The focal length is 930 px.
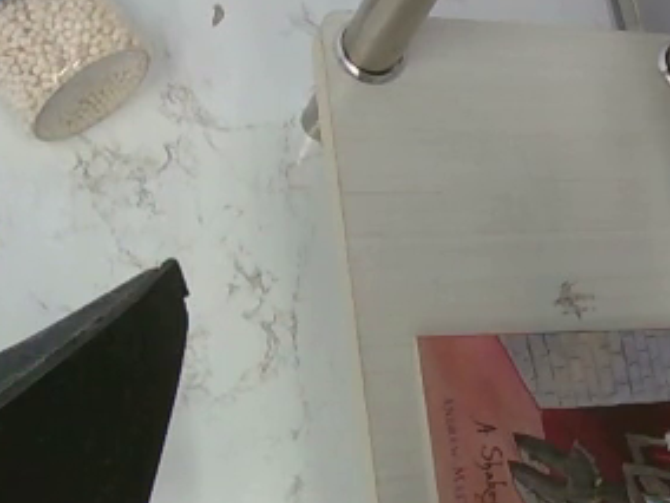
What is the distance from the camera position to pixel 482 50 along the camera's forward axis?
0.39m

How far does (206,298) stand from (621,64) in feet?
0.70

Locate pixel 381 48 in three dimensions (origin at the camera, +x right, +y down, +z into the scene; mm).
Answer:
(18, -80, 359)

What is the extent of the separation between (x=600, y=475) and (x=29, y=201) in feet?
0.81

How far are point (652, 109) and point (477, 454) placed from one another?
18.5cm

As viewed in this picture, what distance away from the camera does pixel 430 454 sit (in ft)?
1.05

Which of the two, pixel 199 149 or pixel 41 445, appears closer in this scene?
pixel 41 445

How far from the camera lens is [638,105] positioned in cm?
40.5

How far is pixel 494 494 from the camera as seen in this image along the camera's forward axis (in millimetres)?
318

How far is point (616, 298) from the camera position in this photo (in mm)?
364

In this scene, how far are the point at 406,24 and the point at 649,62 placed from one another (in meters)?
0.14

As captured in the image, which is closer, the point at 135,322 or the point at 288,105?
the point at 135,322

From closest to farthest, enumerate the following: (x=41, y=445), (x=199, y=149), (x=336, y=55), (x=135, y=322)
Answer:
(x=41, y=445)
(x=135, y=322)
(x=336, y=55)
(x=199, y=149)

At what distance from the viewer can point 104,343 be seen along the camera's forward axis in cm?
12.3

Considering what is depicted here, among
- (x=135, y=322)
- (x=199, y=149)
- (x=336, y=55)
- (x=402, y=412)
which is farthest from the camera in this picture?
(x=199, y=149)

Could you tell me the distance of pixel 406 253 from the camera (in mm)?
349

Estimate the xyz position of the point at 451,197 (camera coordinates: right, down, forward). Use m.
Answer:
(0.047, -0.022, 0.363)

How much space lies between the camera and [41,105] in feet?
1.19

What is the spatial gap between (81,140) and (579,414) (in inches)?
9.16

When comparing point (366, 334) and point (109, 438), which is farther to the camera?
point (366, 334)

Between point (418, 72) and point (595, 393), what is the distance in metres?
0.15

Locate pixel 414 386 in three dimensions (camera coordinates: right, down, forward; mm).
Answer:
(29, 47, 331)

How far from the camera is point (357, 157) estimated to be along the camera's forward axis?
1.178 ft
